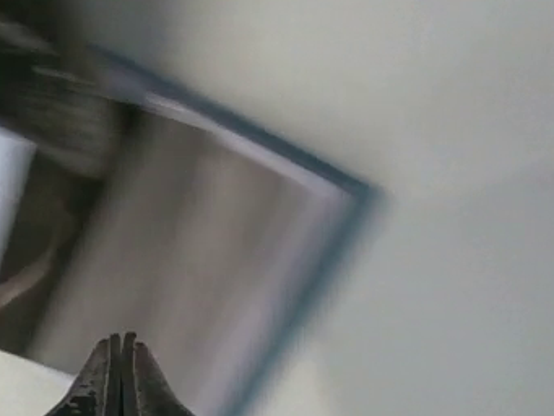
[INFO] distance from camera to pixel (382, 259): 0.234 metres.
[INFO] distance from camera to pixel (450, 80): 0.229 metres.
[INFO] pixel (98, 283) observed depth: 0.210 metres.
[INFO] which nearer pixel (158, 111) vs pixel (553, 369): Pixel (158, 111).
[INFO] distance from camera to pixel (432, 69): 0.228 metres.
[INFO] depth reading for pixel (264, 330): 0.233 metres.
